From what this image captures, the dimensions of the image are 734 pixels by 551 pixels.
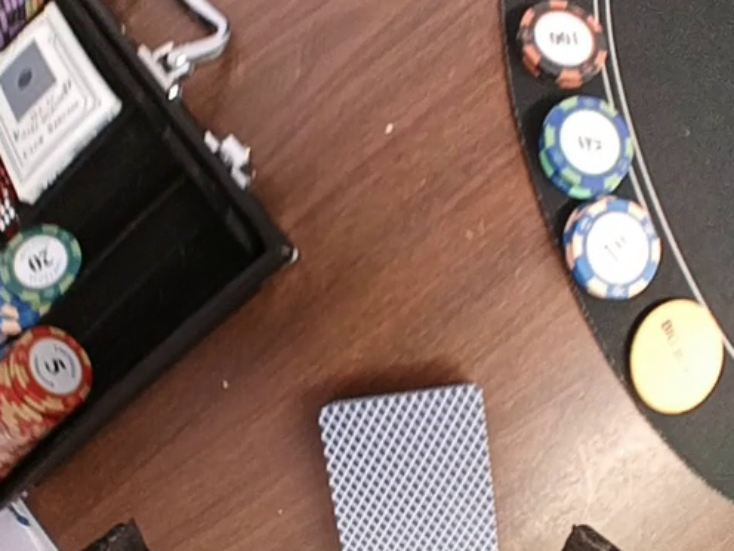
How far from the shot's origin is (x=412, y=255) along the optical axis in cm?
20.4

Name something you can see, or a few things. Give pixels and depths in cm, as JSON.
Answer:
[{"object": "card deck", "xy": [412, 491], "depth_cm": 18.0}]

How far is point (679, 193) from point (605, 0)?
0.099 m

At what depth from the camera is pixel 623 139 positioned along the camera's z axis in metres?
0.186

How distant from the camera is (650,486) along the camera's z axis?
0.190 metres

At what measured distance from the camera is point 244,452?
0.671 ft

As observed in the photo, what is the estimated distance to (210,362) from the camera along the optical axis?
0.208 meters

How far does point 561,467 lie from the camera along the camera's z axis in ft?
0.636

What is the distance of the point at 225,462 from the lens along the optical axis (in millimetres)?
205

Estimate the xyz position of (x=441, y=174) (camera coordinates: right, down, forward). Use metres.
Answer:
(0.031, -0.042, 0.204)

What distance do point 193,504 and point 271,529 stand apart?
0.039m

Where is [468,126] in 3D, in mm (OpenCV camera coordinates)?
(43, -64, 204)

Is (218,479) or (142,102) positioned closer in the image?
(142,102)

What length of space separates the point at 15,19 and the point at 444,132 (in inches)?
9.08

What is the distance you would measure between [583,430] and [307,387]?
121 millimetres

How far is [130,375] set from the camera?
0.580 feet
